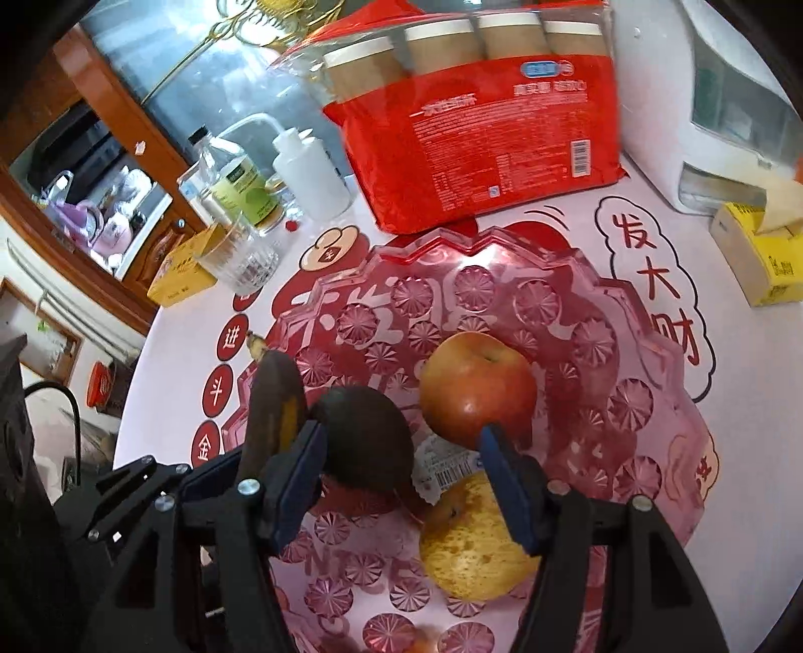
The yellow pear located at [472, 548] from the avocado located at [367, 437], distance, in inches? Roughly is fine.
Looks like 3 in.

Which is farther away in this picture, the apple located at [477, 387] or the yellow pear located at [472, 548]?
I think the apple.

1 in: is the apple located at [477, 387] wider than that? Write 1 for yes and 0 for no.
1

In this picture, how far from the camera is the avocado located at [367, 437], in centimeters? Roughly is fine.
The camera is 14 cm from the avocado located at [367, 437].

